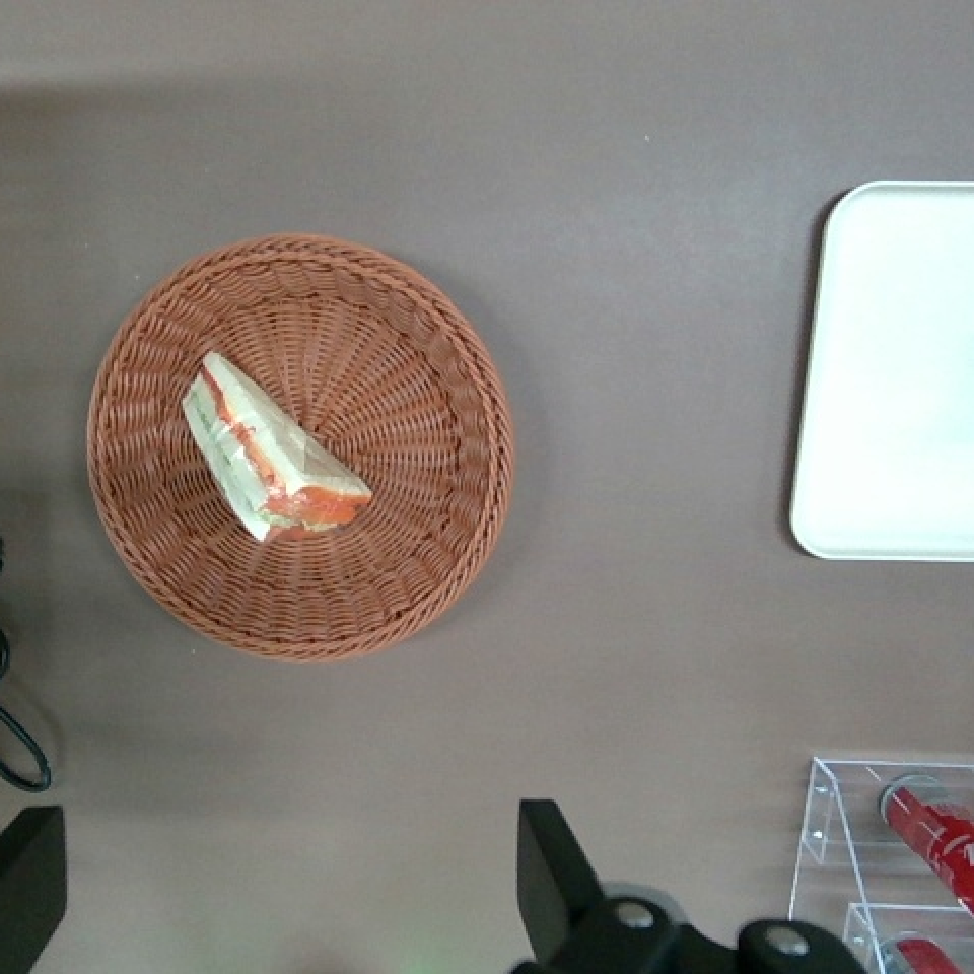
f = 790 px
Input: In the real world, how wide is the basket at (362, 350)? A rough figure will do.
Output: 0.29 m.
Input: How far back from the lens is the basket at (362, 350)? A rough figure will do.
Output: 0.56 m.
